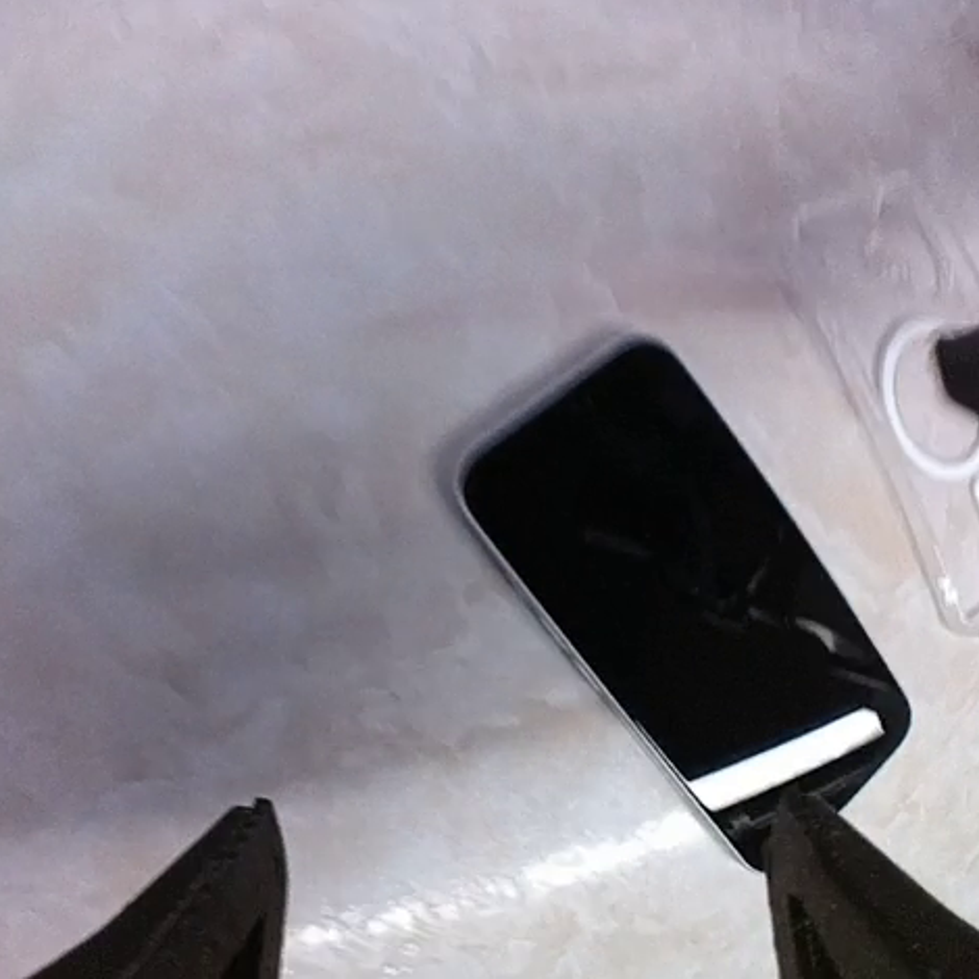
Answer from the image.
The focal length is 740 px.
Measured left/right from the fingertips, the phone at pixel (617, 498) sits 2.7 cm right.
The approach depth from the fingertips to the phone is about 11.1 cm.
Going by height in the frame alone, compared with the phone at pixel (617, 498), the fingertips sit lower.
